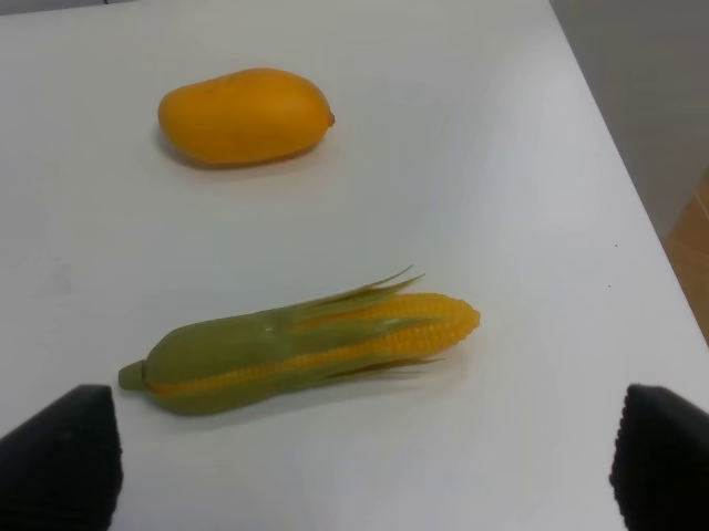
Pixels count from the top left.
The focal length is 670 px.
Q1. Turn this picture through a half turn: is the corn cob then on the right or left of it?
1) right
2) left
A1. 1

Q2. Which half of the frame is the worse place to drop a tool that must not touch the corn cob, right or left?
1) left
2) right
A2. 1

